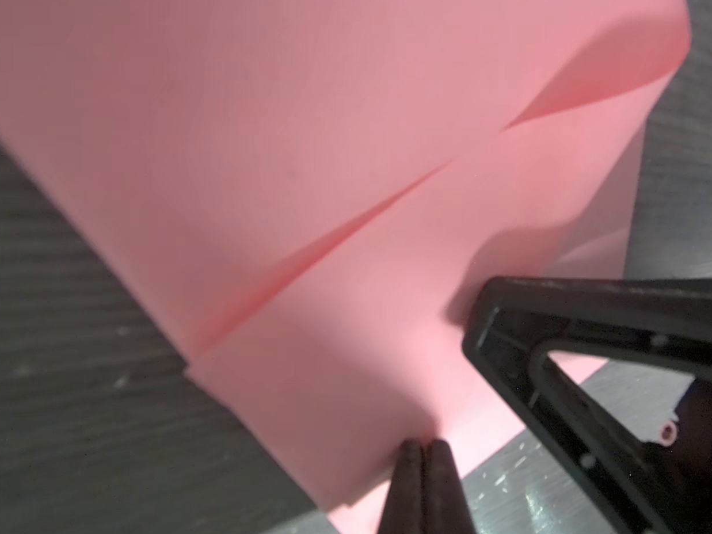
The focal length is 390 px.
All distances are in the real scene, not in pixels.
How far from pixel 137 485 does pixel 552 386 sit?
7.2 cm

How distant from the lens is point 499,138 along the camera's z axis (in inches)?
2.50

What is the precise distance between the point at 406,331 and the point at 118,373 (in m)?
0.045

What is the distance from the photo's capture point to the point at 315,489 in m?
0.088

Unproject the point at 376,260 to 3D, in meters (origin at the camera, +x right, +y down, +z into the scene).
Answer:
(0.004, -0.001, 0.067)

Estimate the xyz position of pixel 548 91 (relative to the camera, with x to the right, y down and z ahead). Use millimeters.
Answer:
(34, -29, 62)

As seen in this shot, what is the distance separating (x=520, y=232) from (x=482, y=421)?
0.177 feet

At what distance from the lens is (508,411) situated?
108 mm

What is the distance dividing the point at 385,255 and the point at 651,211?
7.9 cm

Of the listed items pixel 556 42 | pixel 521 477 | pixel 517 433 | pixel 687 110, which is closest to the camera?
pixel 556 42

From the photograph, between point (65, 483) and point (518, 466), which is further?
point (518, 466)

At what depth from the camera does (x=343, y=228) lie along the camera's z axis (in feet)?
0.202

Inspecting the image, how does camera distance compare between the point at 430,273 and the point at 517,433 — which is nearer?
the point at 430,273

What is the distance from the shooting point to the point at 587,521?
20.8cm

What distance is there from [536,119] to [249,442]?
7.4 cm

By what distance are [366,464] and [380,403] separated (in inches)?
0.67

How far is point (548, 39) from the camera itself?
2.23 inches

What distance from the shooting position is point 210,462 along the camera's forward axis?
73mm

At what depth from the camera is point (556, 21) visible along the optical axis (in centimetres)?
5.5

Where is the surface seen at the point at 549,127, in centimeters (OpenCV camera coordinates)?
(3.6, -2.4, 6.6)

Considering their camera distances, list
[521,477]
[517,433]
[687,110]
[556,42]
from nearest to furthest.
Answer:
[556,42] → [687,110] → [517,433] → [521,477]

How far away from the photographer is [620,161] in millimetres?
77

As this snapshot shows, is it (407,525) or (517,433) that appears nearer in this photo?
(407,525)
